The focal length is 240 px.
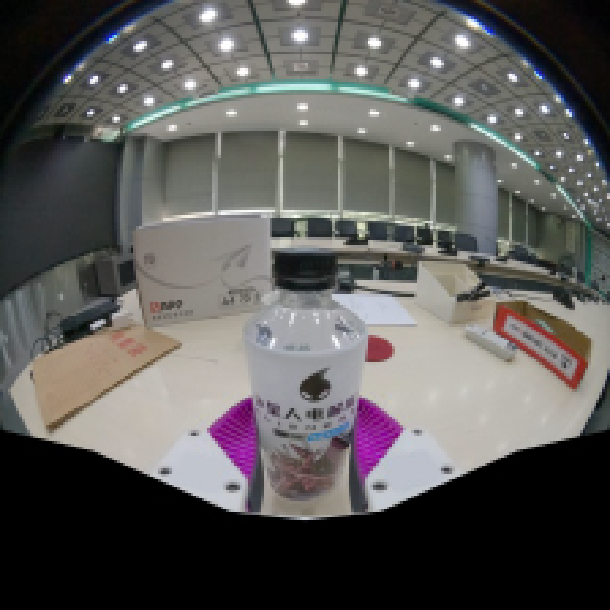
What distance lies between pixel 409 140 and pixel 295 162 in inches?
106.70

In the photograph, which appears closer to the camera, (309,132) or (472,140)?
(472,140)

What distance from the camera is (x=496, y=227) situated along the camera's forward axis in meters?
3.393

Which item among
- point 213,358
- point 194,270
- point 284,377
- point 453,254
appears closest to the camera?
point 284,377

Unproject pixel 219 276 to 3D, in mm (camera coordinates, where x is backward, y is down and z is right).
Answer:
(-493, -59, -190)

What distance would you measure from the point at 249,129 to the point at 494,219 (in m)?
5.412

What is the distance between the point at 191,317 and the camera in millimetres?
493

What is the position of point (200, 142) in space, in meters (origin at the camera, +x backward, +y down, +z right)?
(-3.976, -3.580, -2.369)

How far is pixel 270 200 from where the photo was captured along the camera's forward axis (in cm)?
479.9

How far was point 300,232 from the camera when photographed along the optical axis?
4939mm

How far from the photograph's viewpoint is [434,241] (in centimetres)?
571.6

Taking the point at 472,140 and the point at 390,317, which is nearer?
the point at 390,317

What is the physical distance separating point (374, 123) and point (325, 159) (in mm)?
1492

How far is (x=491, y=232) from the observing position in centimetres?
343.3

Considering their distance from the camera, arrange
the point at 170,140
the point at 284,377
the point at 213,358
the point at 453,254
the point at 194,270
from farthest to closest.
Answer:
the point at 170,140 → the point at 453,254 → the point at 194,270 → the point at 213,358 → the point at 284,377

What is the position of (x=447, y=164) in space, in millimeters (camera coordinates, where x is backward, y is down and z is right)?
(-5053, -4028, 4101)

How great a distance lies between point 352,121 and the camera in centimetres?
352.1

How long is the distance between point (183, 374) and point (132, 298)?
0.532m

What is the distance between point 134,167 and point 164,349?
16.483 ft

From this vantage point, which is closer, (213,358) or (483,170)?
(213,358)

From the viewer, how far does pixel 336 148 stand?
4.601 meters

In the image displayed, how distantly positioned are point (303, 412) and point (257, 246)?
463 millimetres

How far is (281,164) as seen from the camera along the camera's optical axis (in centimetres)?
456.1
